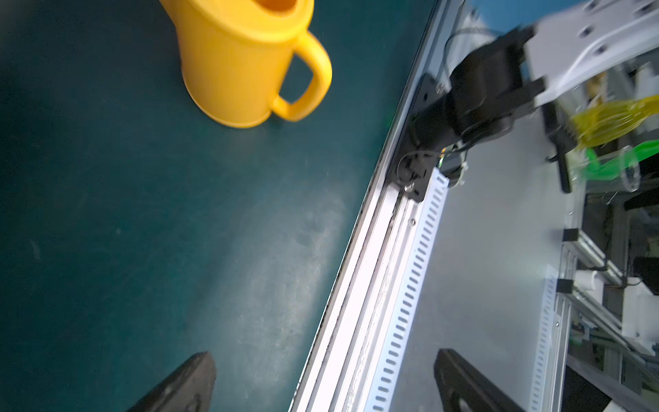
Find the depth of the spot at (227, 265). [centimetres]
about 23.7 centimetres
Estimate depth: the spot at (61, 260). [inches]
about 7.3 inches
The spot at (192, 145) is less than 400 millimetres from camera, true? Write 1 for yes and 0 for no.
1
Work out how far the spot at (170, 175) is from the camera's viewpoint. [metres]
about 0.221 metres
